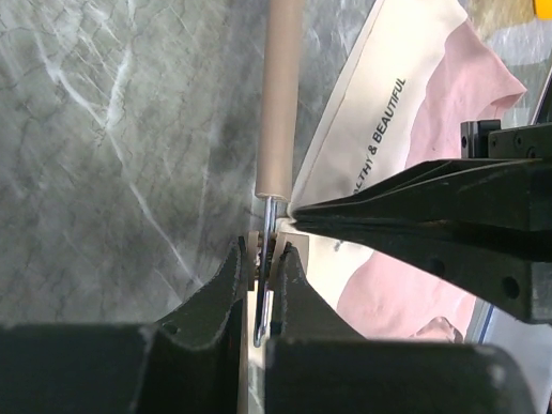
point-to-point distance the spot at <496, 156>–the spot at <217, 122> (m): 0.11
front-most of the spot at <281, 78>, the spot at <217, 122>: spot at <281, 78>
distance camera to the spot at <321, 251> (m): 0.23
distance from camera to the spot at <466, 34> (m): 0.33
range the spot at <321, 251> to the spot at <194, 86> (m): 0.11
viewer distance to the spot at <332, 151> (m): 0.23
